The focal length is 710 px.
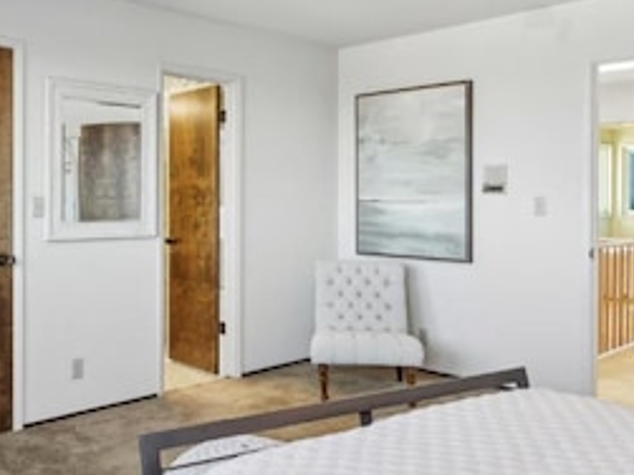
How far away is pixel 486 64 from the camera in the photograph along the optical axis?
186 inches

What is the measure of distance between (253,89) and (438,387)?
3.06 metres

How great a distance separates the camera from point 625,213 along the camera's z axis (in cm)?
789

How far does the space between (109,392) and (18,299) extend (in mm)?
831

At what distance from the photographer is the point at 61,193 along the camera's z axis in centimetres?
374

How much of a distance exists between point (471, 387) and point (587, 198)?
229cm

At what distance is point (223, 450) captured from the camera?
85.8 inches

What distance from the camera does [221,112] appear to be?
4.75 m

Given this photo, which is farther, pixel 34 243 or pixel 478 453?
pixel 34 243

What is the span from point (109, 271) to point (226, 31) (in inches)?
70.6

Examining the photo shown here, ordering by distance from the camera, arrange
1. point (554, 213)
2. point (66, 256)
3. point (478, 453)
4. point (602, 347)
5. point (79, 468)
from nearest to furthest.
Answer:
point (478, 453)
point (79, 468)
point (66, 256)
point (554, 213)
point (602, 347)

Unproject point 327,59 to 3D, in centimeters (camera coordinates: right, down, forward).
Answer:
(4, -137, 540)

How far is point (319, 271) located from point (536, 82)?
5.99ft

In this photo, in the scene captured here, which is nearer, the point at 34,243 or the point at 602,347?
the point at 34,243

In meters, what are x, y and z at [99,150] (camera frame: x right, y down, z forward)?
(-1.27, -0.51, 3.93)

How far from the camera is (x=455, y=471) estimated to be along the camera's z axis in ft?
5.38

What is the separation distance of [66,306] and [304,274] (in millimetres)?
1962

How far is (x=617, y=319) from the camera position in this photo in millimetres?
6226

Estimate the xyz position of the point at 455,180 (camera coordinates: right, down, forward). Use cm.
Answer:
(88, -39, 489)

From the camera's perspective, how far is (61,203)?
3741 mm

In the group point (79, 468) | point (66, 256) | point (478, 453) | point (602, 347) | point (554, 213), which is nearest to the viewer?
point (478, 453)

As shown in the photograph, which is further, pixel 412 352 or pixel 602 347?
pixel 602 347

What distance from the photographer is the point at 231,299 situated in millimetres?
4791
